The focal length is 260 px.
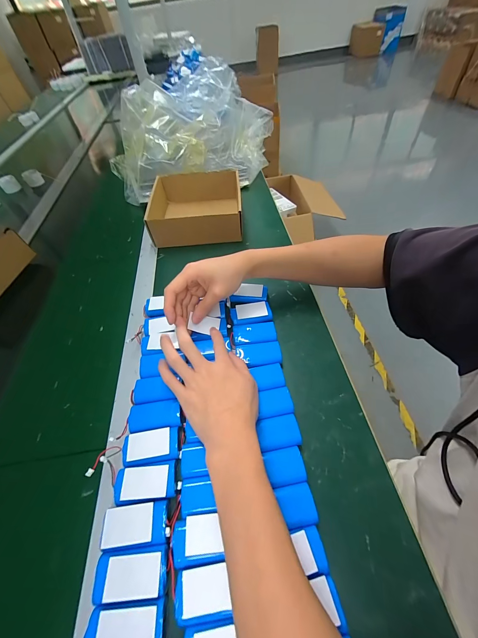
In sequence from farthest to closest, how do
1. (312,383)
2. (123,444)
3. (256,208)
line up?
(256,208)
(312,383)
(123,444)

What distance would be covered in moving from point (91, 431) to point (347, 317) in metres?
1.161

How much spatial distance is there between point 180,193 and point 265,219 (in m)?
0.244

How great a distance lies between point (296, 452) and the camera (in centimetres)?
30.1

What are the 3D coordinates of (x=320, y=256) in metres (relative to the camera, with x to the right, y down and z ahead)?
(0.127, -0.097, 0.400)

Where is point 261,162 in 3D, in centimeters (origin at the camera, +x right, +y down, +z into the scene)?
(6.1, -42.2, 69.3)

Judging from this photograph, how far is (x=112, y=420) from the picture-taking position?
349 millimetres

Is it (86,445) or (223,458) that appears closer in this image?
(223,458)

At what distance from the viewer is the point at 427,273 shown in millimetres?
314

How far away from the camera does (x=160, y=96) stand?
60.7 cm

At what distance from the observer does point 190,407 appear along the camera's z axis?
30.2 cm

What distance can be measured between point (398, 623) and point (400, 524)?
2.92 inches

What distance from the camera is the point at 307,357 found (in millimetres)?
388

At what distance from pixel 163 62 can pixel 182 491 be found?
2.452m

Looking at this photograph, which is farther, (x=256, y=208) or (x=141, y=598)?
(x=256, y=208)

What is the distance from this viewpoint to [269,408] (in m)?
0.332

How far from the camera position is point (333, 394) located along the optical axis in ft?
1.156

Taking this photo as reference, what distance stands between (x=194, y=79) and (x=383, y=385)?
120.6 centimetres

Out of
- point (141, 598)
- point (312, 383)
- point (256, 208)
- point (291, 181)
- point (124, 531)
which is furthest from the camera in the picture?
point (291, 181)

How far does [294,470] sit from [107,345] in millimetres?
344

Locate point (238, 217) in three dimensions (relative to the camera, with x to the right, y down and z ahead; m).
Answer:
(0.000, -0.206, 0.517)

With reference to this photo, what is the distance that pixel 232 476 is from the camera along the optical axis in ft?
0.766
